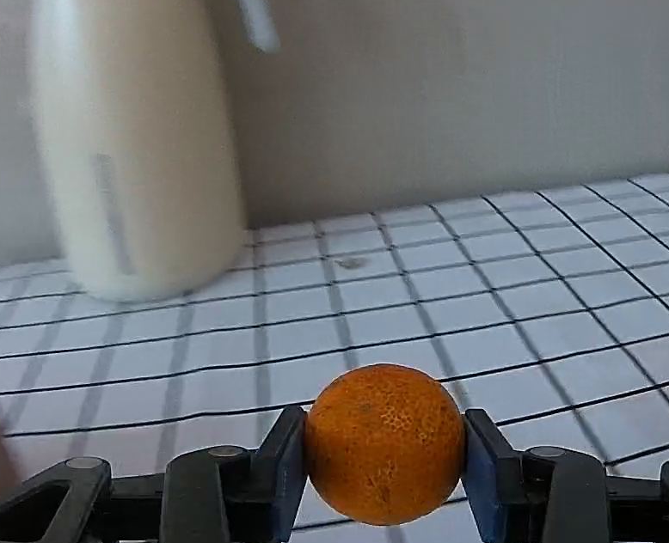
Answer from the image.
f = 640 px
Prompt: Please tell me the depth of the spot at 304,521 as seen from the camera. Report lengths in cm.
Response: 24.4 cm.

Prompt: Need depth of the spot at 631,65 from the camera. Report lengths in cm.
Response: 51.8 cm.

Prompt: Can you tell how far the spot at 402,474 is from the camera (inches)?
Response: 5.0 in.

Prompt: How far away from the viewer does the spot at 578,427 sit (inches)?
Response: 10.7 in.

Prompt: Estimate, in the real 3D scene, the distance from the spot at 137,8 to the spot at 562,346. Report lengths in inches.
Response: 12.6 in.

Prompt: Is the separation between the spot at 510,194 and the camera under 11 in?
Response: Nope.

